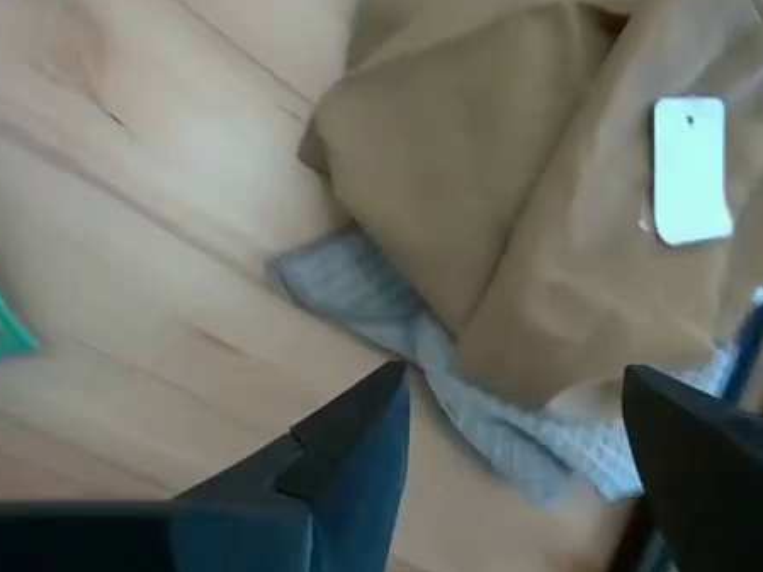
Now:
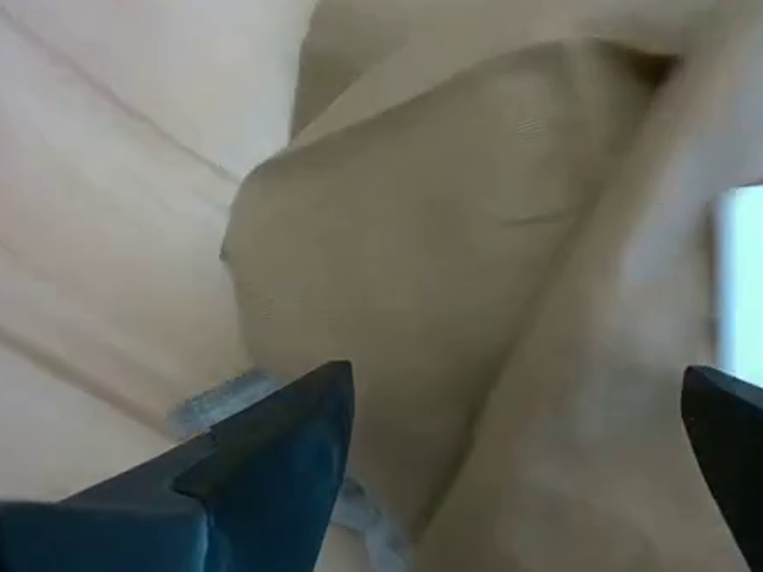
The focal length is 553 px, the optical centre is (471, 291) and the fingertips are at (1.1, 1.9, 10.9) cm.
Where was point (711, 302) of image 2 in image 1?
[645, 164]
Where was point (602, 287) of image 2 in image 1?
[583, 159]
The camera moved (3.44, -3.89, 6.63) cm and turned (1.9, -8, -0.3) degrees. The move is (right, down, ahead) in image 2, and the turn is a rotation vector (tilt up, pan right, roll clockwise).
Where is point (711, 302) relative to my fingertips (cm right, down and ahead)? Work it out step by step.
Match in image 1: (645, 164)
Lens distortion: small
With the camera's turn undone = (645, 164) rotated by (-1.9, 8, 0.3) degrees = (733, 178)
Disparity in y = 178 − 302 = -124 px
Pixels from centre = 178 − 291 = -113 px
Depth = (focal length × move down − pixels from centre × move ahead) ÷ disparity = (553 × (-3.89) − (-113) × 6.63) ÷ (-124) = (-2151.17 − (-749.19)) ÷ (-124) = -1401.98 ÷ (-124) = 11.3 cm
Right of the camera = (x − centre x) × depth ÷ focal length = (711 − 471) × 11.3 ÷ 553 = 4.9 cm
Down from the camera = (y − centre y) × depth ÷ focal length = (302 − 291) × 11.3 ÷ 553 = 0.2 cm
Offset = (right, down, depth) − fingertips = (4.9, 0.2, 11.3) − (1.1, 1.9, 10.9) = (3.8, -1.7, 0.4) cm
Is that point where the fingertips would close? maybe
